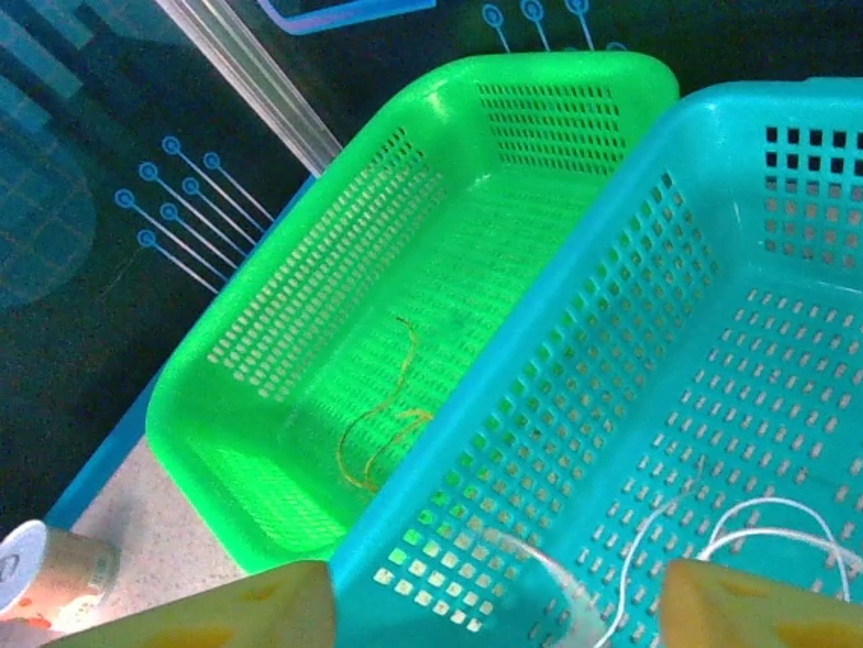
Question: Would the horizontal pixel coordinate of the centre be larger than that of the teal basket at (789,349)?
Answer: no

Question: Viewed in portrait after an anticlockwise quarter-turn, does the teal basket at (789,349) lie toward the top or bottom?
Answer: top

